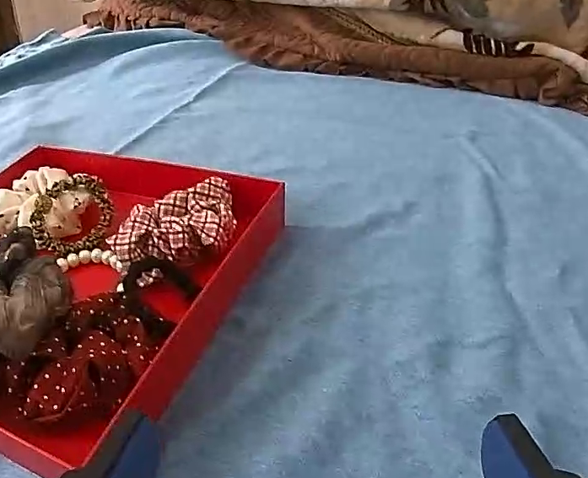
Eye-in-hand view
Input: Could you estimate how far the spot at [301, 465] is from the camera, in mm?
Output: It's roughly 216 millimeters from the lens.
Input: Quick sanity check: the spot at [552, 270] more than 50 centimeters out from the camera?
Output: Nope
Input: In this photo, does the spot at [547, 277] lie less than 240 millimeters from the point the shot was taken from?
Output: Nope
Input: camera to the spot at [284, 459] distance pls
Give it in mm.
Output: Looks like 219 millimeters.
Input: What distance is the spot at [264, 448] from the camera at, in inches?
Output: I'd say 9 inches.
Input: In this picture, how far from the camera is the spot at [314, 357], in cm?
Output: Close to 27 centimeters.
